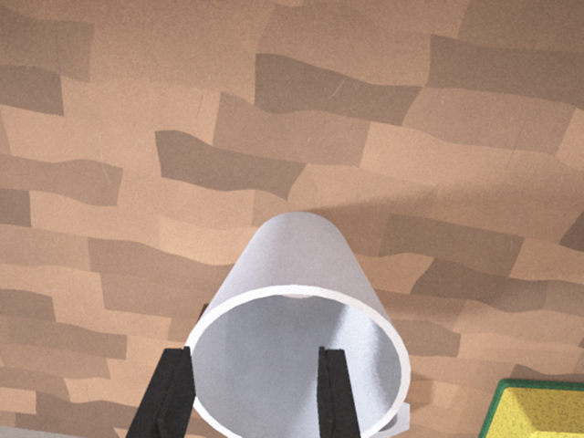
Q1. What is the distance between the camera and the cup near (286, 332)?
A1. Close to 19.2 cm.

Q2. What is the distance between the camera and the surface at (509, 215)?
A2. Close to 19.3 cm.

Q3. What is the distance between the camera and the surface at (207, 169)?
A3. Close to 18.8 cm.

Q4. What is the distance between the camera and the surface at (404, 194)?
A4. Close to 19.0 cm.

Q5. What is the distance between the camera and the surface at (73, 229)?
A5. Close to 20.5 cm.

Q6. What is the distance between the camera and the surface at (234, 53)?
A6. Close to 16.5 cm.

